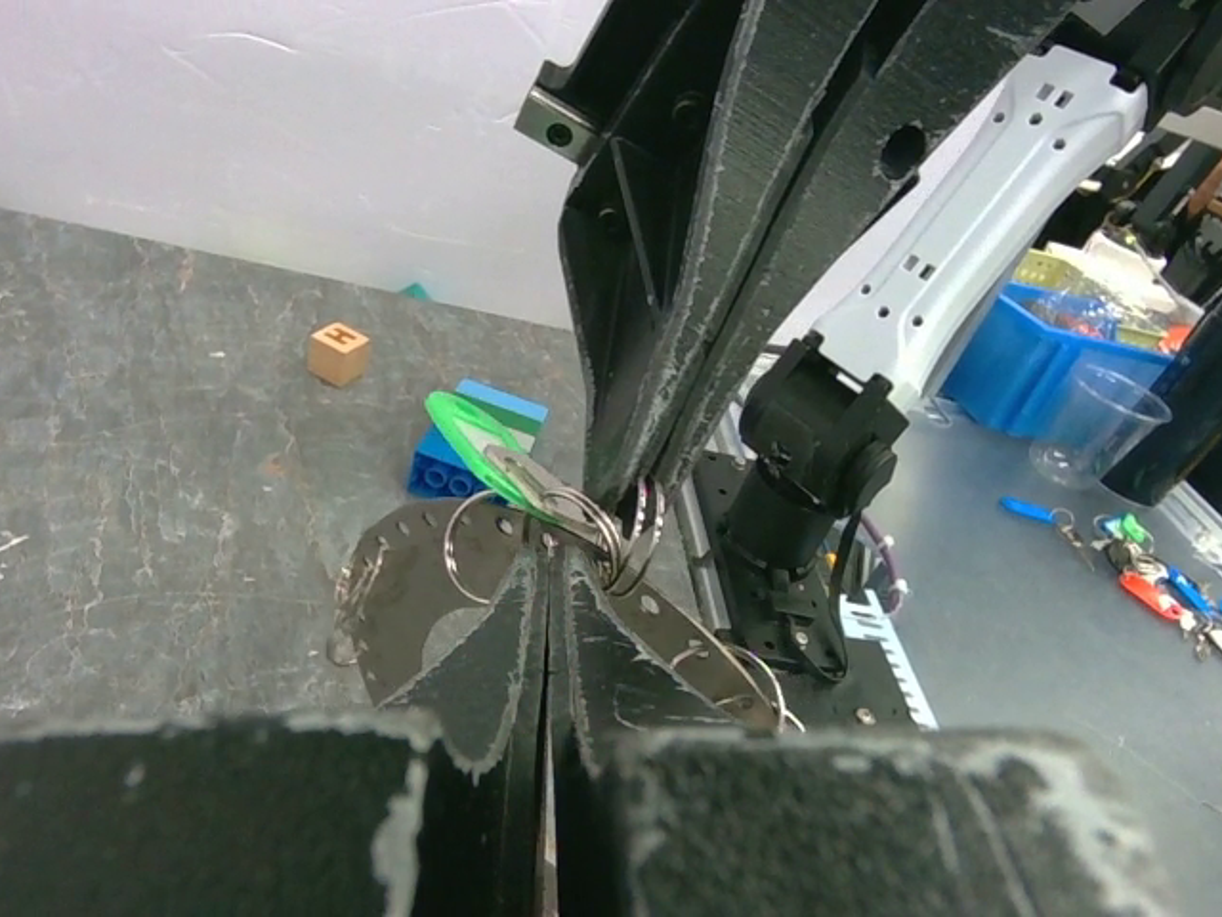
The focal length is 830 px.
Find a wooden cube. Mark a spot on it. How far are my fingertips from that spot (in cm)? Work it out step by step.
Where the fingertips would meet: at (550, 564), depth ≈ 14.9 cm
Wooden cube: at (337, 348), depth ≈ 57.0 cm
Ahead = object depth - fingertip depth = 57.0 - 14.9 = 42.1 cm
Right of the fingertips ≈ -15.3 cm
Down from the fingertips ≈ -9.6 cm
Total distance = sqrt(ahead^2 + right^2 + down^2) = sqrt(42.1^2 + (-15.3)^2 + (-9.6)^2) = 45.8 cm
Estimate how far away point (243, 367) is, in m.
0.568
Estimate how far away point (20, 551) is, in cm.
40.3
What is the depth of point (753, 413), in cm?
49.0
